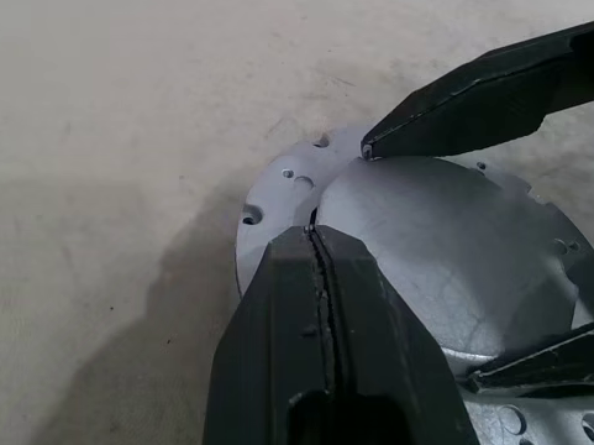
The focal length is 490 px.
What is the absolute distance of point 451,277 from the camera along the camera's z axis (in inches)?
4.36

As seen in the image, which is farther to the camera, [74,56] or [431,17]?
[431,17]

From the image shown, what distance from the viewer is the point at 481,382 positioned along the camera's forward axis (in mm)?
97

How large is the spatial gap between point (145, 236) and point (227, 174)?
0.04m

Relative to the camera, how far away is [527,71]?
0.413ft

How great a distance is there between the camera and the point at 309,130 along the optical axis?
193 millimetres

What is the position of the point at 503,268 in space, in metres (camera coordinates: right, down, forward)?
(0.047, 0.010, 0.115)

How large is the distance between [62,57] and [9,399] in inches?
5.62

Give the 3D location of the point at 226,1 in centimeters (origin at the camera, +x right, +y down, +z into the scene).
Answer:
(-3.7, -11.6, 24.8)

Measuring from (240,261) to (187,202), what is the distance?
0.189ft

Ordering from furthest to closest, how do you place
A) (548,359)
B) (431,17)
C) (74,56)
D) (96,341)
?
(431,17) > (74,56) > (96,341) > (548,359)

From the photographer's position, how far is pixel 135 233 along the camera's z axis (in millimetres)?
151

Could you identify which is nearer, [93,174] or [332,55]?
[93,174]

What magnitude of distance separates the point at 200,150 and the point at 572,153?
149 mm

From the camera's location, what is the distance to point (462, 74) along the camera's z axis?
128 mm

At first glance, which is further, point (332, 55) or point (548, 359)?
point (332, 55)

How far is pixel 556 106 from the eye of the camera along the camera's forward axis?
0.454ft

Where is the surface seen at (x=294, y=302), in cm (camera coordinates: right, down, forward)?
(0.0, 1.1, 6.9)

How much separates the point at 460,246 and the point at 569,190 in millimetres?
98

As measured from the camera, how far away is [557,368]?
93 millimetres

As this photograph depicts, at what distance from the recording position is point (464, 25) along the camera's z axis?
0.27 meters

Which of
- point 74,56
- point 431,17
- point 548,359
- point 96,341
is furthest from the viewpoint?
point 431,17
